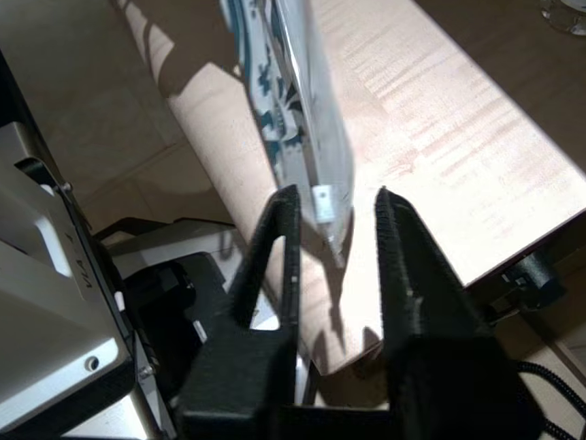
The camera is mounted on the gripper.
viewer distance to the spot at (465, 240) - 0.27 m
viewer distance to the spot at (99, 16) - 1.49 m
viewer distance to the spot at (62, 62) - 1.43 m
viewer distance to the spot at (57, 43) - 1.47 m
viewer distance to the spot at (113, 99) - 1.34 m
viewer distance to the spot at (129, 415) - 0.34 m
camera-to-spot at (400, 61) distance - 0.33 m
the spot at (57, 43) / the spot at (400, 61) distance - 1.51 m
